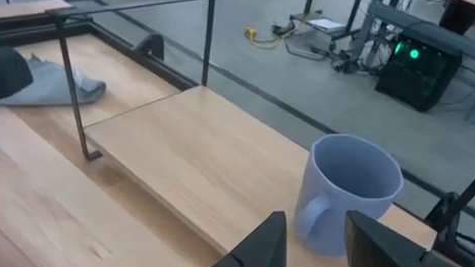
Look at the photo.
Can you estimate how wide the blue-grey mug actually is?
=> 0.077 meters.
Quick question, how long is the blue-grey mug?
=> 0.121 meters.
Could you figure out which of the blue-grey mug and the grey wedge-shaped cloth is farther away?
=> The grey wedge-shaped cloth.
